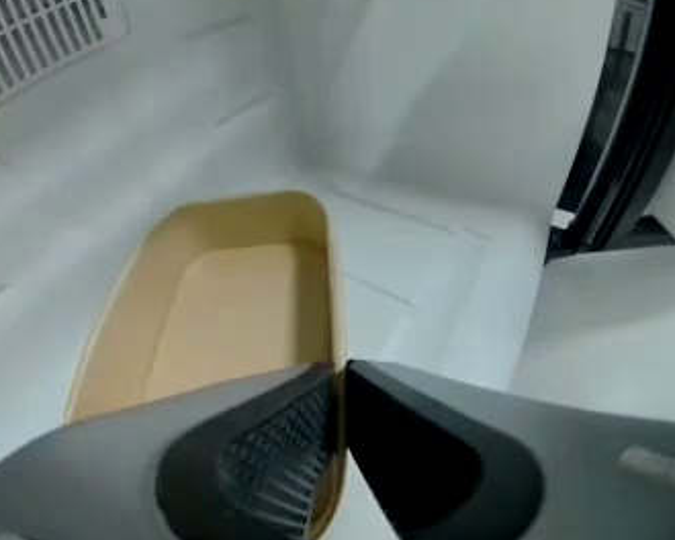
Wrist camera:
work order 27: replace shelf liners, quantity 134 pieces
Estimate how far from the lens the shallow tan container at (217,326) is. 16.6 centimetres
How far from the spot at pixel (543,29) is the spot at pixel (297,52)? 17.2 centimetres
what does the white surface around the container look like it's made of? it looks like smooth, molded plastic.
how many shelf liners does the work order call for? it calls for 134 pieces.
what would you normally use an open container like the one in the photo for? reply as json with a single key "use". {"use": "holding or storing things"}
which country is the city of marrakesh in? morocco
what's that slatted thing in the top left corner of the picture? it looks like a white vent grille.
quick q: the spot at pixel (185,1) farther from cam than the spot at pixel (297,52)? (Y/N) N
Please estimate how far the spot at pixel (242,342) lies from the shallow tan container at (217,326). 1.8 centimetres
